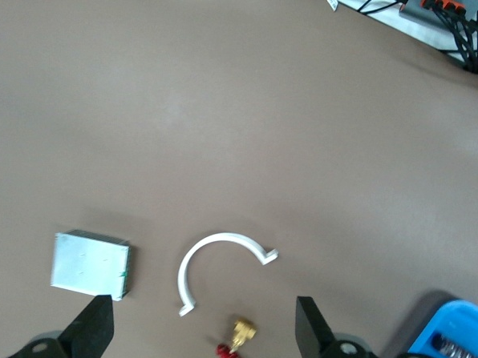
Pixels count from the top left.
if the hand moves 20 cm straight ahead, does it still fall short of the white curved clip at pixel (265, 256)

yes

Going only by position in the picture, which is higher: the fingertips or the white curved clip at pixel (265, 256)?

the white curved clip at pixel (265, 256)

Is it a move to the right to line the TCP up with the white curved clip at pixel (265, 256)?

yes

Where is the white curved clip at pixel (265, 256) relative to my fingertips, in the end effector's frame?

7.9 cm right, then 7.1 cm down, then 35.2 cm forward

